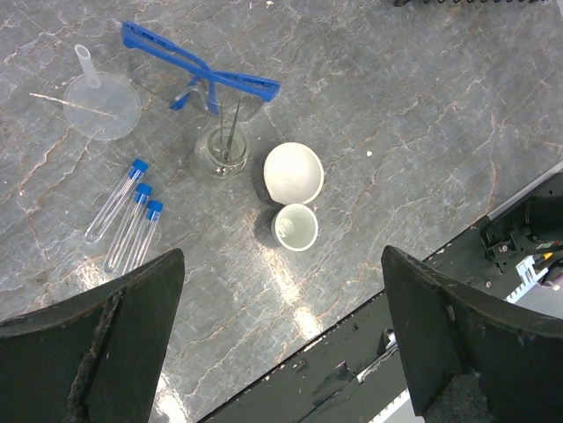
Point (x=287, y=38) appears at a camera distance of 38.5 cm.
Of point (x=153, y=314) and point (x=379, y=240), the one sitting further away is point (x=379, y=240).
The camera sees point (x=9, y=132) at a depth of 28.8 cm.
